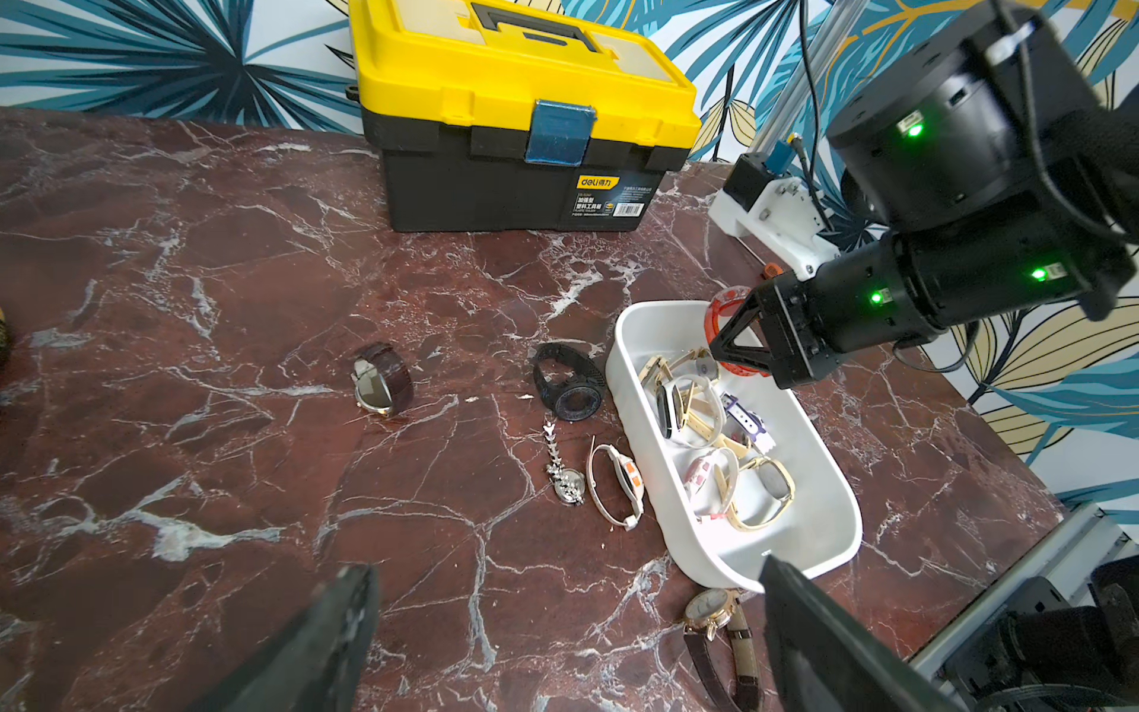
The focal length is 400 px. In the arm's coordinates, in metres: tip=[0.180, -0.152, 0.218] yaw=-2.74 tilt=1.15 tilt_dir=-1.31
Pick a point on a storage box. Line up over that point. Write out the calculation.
Storage box: at (619, 369)
Spot straight below the gripper: (466, 646)
Error right in the picture ~ 0.102 m
Error up in the picture ~ 0.198 m
Picture right, in the arm's axes = (cos(yaw), sin(yaw)) = (cos(-2.74), sin(-2.74)) = (-0.920, -0.391)
Picture up, in the arm's axes = (-sin(yaw), cos(yaw)) = (0.391, -0.920)
Move = error right * picture right + error up * picture up = 0.102 * (-0.920, -0.391) + 0.198 * (0.391, -0.920) = (-0.016, -0.222) m
Goal = tip + move = (0.180, -0.152) + (-0.016, -0.222) = (0.164, -0.374) m
Length of the move = sqrt((-0.016)**2 + (-0.222)**2) = 0.223 m
Lined up already (within 0.02 m)? 0.223 >= 0.02, so no
